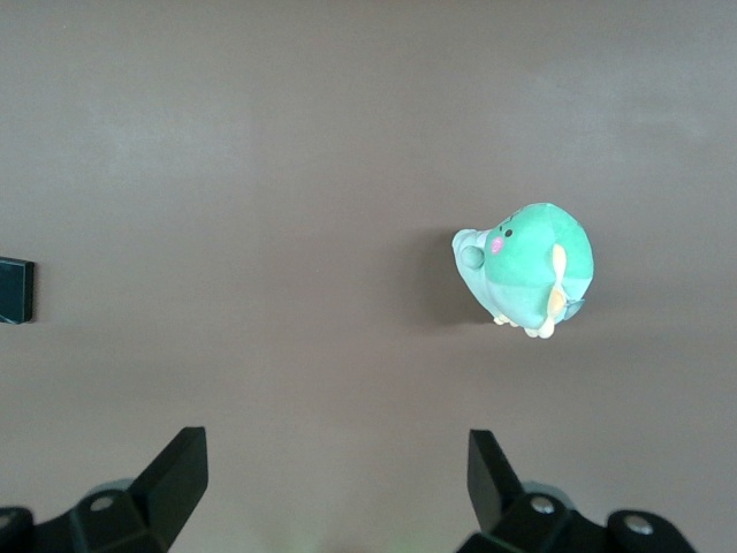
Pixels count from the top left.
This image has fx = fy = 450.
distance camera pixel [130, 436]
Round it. Approx. 0.63 metres
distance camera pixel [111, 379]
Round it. Approx. 0.61 metres
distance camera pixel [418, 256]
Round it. Approx. 0.59 metres
